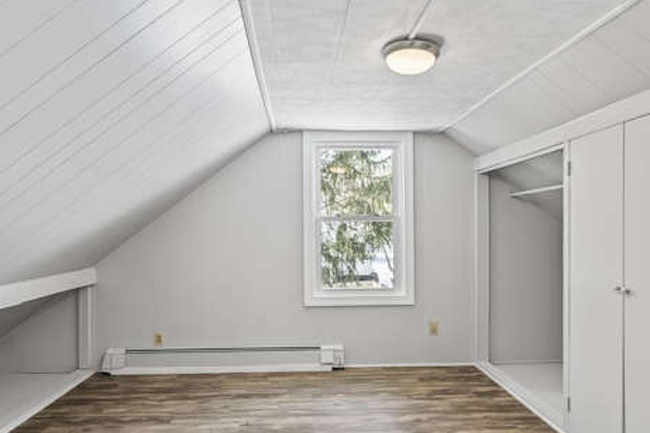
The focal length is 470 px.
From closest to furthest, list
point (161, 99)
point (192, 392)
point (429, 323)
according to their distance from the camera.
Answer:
1. point (161, 99)
2. point (192, 392)
3. point (429, 323)

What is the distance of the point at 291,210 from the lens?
4289mm

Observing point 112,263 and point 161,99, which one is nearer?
point 161,99

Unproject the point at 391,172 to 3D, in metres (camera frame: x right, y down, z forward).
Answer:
(0.62, -0.41, 4.46)

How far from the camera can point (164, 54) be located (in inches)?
69.2

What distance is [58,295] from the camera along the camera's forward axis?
4022 millimetres

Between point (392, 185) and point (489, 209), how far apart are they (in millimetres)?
918

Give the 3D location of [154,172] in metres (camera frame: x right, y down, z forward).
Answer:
(-1.08, -0.27, 2.92)

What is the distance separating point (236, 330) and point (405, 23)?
306 centimetres

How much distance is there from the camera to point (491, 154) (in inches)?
160

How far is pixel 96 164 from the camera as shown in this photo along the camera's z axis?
221cm

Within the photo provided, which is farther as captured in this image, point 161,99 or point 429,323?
point 429,323

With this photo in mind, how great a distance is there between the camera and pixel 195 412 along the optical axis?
3.20m

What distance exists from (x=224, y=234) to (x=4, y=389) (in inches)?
82.6

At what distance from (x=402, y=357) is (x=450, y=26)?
306 centimetres

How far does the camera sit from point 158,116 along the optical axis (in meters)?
2.22

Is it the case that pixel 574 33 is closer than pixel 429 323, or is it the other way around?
pixel 574 33

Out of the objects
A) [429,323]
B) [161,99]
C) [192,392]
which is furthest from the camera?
[429,323]

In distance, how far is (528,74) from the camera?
107 inches

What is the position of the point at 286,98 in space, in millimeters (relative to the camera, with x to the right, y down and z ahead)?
(-263, -805, 3208)

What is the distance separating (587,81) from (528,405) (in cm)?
221

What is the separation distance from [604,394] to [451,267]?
191 centimetres

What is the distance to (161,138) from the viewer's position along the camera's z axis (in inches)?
98.7
